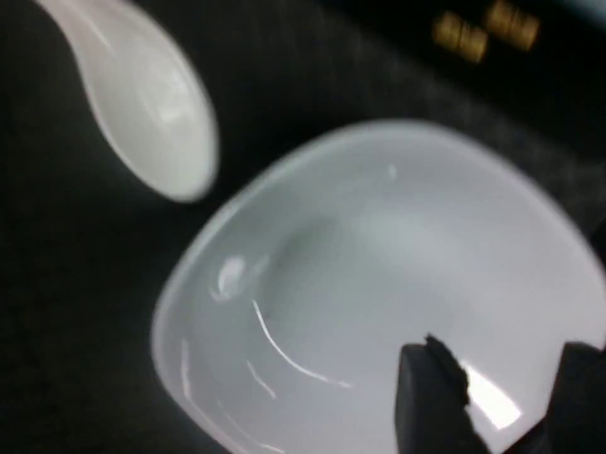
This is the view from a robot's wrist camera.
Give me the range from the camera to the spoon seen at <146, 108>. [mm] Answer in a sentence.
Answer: Looking through the camera, the spoon seen at <146, 108> is about 180mm away.
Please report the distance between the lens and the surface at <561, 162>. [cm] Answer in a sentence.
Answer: In camera coordinates, the surface at <561, 162> has a depth of 20.1cm.
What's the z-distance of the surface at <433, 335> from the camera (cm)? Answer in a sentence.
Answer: The surface at <433, 335> has a depth from the camera of 20.2cm.
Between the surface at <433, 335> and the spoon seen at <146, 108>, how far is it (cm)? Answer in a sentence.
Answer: A string stretched from the spoon seen at <146, 108> to the surface at <433, 335> would measure 12.3cm.
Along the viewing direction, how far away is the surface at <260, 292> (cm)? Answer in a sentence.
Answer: The estimated depth of the surface at <260, 292> from the camera is 19.1cm.
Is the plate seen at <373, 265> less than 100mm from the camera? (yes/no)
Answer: no
